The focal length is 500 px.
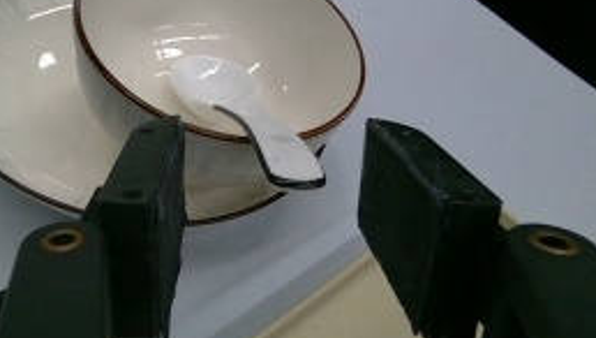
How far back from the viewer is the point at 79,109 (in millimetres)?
221

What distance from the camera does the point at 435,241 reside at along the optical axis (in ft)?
0.258

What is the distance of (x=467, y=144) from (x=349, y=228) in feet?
0.378

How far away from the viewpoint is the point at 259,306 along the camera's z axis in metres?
0.205

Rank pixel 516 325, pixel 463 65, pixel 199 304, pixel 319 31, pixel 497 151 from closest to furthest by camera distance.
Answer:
pixel 516 325, pixel 199 304, pixel 319 31, pixel 497 151, pixel 463 65

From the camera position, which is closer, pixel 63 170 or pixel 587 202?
pixel 63 170

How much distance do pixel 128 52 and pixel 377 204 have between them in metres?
0.153

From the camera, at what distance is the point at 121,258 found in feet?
0.237

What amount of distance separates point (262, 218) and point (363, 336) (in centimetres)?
6.5

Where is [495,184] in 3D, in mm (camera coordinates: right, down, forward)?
(112, 8, 309)

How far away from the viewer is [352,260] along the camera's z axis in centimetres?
23.7

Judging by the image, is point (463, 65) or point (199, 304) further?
point (463, 65)

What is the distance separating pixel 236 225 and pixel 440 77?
0.659 feet

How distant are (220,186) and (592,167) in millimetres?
274

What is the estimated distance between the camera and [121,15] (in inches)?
7.83

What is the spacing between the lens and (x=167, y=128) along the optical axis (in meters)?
0.092

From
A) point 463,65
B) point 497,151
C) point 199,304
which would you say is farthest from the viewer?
point 463,65

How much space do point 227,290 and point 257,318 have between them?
0.016 meters

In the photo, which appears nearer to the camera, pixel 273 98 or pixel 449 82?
pixel 273 98

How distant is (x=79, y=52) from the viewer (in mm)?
157

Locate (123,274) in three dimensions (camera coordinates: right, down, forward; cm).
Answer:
(-2.6, 1.6, 7.3)

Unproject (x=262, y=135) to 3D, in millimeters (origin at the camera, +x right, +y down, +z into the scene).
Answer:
(-11, -10, 155)

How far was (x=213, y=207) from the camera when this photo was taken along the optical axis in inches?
7.49
